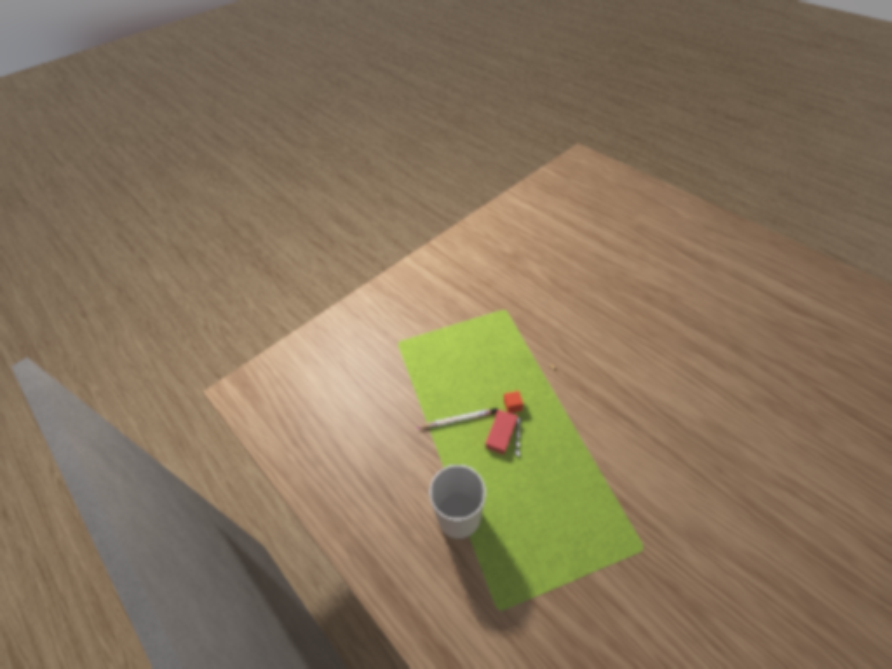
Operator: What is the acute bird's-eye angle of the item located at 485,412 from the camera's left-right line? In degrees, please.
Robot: 13
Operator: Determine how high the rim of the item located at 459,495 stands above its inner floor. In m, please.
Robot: 0.10
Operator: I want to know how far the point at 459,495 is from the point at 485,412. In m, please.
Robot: 0.15
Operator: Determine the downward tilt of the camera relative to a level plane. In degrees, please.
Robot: 52
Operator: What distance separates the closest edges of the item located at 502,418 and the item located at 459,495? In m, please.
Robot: 0.08
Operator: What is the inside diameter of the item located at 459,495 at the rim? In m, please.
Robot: 0.07
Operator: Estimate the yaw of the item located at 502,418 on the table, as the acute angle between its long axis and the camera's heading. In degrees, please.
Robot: 26
